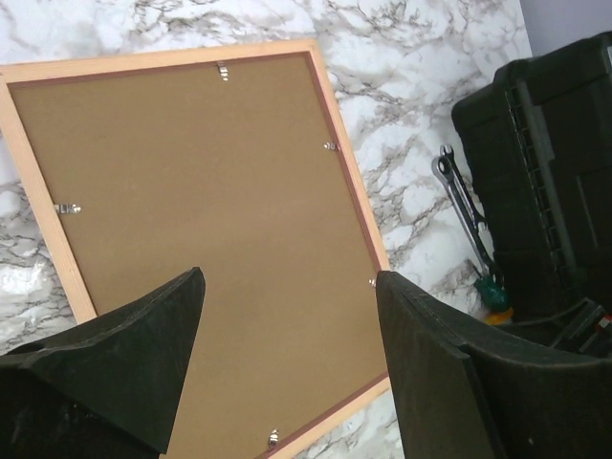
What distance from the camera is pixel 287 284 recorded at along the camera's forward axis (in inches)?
16.92

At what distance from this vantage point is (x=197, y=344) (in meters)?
0.38

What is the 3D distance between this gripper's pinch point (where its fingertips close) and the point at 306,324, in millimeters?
300

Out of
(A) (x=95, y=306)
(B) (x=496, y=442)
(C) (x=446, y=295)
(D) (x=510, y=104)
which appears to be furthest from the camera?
(C) (x=446, y=295)

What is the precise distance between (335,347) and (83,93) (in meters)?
0.38

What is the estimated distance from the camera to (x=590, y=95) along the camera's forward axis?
430 mm

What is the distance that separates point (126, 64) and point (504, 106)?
45.7cm

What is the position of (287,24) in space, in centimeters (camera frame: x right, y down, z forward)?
(-2.6, -26.1, 46.2)

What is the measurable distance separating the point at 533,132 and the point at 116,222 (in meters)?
0.51

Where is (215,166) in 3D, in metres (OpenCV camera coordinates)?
(-0.100, -0.072, 0.402)

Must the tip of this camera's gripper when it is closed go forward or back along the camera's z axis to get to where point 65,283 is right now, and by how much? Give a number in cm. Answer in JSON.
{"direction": "forward", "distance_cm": 17.3}

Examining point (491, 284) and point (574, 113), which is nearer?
point (574, 113)

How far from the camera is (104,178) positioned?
351 mm

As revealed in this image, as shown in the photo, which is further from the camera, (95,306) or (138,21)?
(138,21)

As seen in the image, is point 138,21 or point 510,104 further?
point 510,104

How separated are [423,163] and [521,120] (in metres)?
0.14

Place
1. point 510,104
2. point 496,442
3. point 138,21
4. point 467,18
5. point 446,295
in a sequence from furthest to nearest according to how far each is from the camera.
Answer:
point 467,18 > point 446,295 > point 510,104 > point 138,21 > point 496,442

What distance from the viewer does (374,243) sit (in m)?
0.47

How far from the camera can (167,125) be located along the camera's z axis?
0.38 metres

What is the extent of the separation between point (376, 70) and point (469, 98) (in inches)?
5.91

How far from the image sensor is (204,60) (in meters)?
0.40

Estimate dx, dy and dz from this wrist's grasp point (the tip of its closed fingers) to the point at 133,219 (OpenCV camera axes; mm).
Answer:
(-162, -33, 210)

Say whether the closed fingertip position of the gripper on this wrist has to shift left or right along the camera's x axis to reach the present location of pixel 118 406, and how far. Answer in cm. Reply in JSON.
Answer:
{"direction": "left", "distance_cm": 3.6}

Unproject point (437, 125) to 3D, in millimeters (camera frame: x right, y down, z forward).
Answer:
(198, -166, 572)

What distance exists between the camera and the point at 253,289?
0.41 meters

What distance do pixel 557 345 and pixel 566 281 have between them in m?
0.16

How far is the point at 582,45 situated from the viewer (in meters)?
0.42
